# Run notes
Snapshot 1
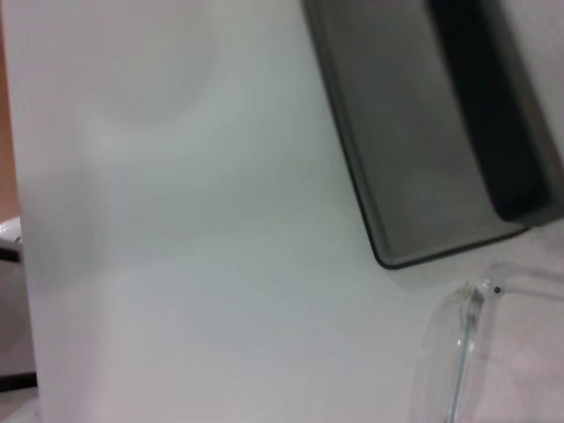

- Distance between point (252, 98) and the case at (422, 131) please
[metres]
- 0.088 meters
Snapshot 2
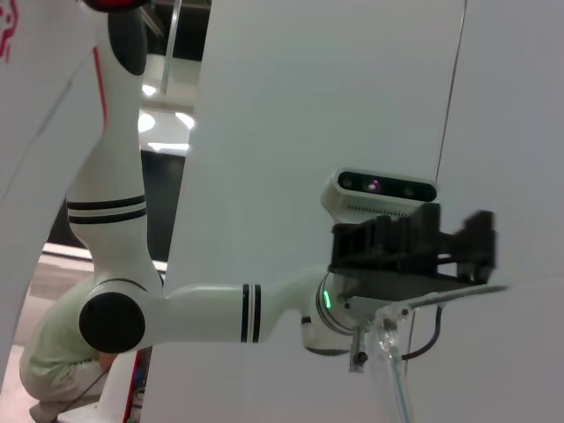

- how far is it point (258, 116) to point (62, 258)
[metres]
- 4.078 meters
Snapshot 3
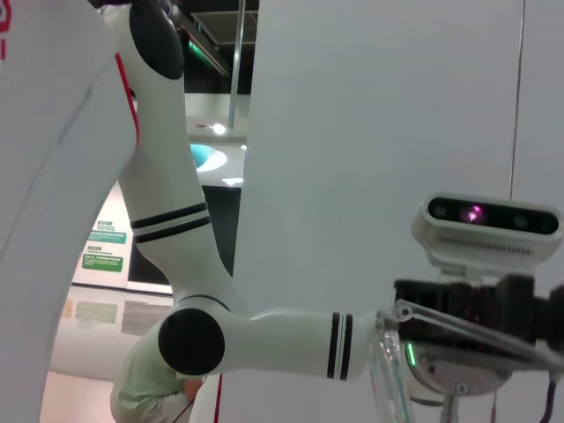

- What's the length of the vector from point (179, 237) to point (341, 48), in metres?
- 0.420 meters
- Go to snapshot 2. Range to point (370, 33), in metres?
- 0.782 meters
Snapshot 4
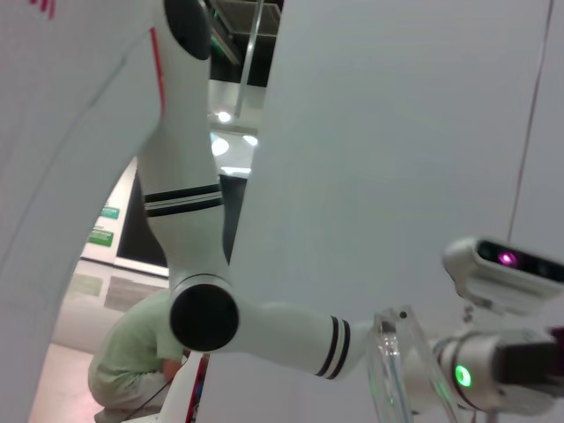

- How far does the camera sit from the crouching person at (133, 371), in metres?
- 2.041 meters
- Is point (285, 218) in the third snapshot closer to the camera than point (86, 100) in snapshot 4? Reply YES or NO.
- NO
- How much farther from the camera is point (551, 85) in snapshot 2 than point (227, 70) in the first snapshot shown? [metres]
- 0.485 meters
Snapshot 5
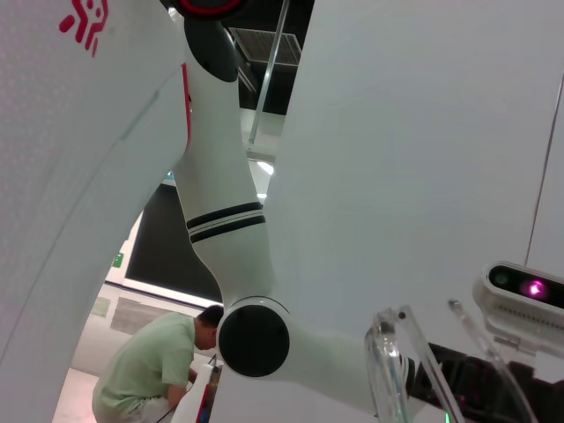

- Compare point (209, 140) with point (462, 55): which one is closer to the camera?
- point (209, 140)
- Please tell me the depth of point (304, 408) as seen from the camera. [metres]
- 0.717 meters
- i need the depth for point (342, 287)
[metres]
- 0.737 meters
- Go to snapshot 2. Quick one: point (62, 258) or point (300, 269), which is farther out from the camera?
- point (62, 258)
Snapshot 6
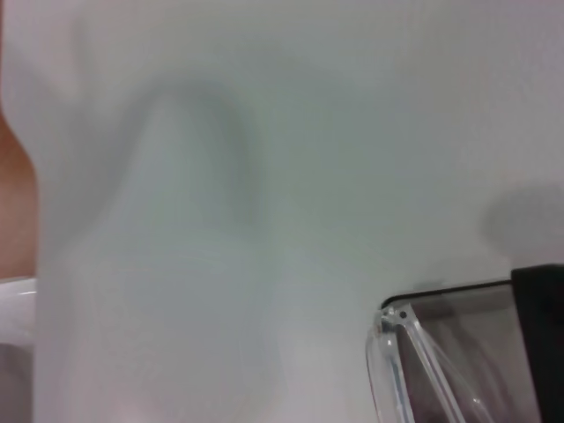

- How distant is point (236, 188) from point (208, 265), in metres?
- 0.042 meters
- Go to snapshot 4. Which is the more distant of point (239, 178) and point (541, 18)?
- point (239, 178)
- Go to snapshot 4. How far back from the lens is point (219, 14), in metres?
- 3.700 meters
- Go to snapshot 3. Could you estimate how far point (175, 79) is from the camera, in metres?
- 0.455 meters
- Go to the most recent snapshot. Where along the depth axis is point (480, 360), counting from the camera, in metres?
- 0.245 meters
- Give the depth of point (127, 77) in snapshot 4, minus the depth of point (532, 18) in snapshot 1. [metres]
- 0.058 meters
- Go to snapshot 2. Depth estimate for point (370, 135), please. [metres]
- 0.772 meters
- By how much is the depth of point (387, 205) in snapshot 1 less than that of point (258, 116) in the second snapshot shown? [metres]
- 0.525 meters
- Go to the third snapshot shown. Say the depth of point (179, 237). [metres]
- 0.473 meters
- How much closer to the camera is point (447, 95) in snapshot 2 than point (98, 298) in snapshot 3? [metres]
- 4.345 meters
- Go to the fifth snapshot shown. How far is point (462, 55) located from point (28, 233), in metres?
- 0.677 meters
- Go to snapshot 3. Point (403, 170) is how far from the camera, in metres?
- 0.723 meters
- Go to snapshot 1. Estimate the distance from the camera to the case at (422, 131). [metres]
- 0.261 meters
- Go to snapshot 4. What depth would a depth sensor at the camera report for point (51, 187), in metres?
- 0.272 meters
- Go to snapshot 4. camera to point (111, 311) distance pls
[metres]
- 4.161 meters
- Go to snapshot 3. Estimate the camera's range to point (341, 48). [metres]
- 0.759 meters
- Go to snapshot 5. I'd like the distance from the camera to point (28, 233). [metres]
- 0.239 meters
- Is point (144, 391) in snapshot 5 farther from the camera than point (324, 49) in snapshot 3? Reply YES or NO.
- YES
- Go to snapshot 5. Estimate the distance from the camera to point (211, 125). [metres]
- 0.463 meters
